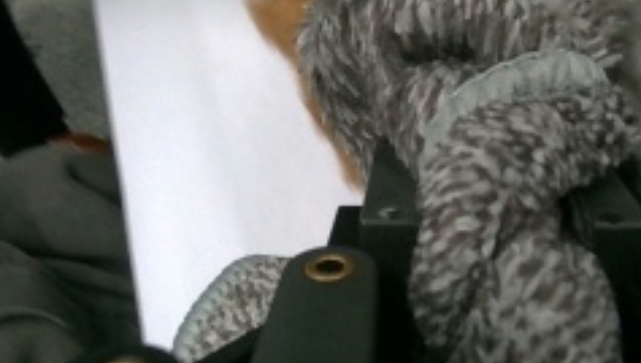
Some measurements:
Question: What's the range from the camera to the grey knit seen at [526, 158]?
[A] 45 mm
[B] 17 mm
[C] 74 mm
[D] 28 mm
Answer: [C]

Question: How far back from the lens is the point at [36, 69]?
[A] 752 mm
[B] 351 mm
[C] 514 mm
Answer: [C]

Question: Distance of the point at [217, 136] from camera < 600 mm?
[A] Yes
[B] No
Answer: [A]

